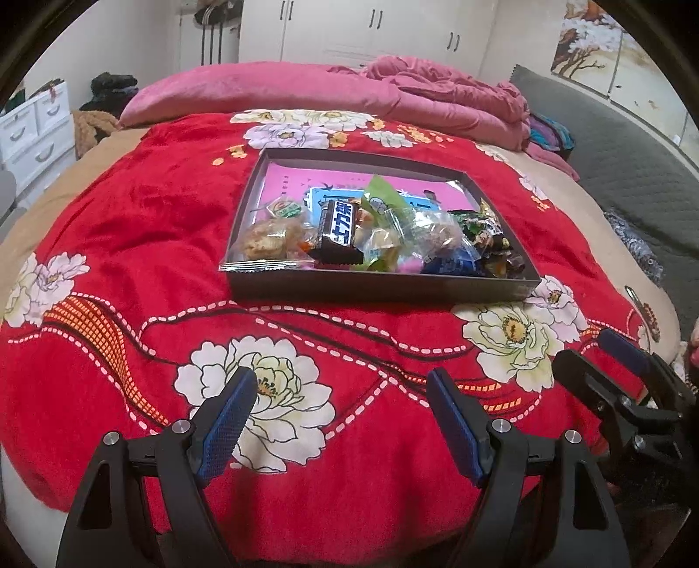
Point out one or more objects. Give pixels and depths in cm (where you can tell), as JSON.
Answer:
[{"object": "clear biscuit pack", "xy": [267, 243]}, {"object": "red blanket", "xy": [131, 227], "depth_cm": 22.5}, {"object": "shallow dark box", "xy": [380, 292], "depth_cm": 21.0}]

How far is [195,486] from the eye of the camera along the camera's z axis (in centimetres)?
4.8

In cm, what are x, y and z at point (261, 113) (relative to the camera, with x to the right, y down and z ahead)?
(-18.0, -40.3, 46.4)

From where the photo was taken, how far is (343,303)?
0.209 metres

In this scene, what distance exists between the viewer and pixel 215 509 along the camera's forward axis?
10.2 cm

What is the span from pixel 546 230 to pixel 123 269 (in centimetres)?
55.2

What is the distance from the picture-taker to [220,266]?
17.6 cm

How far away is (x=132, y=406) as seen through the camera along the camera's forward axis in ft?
0.405

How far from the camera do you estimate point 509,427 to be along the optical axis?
6.8 cm

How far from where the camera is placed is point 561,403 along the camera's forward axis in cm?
17.1

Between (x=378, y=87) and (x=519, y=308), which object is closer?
(x=519, y=308)

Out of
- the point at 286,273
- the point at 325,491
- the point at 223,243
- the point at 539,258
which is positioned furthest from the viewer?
the point at 539,258

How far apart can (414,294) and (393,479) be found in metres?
0.142

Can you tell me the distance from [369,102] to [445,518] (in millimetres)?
790

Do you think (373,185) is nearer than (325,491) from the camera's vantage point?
No

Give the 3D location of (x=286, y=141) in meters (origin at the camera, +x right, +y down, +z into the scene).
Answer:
(-0.096, -0.261, 0.384)

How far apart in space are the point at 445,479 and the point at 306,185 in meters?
0.328

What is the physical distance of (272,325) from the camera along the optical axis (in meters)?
0.186
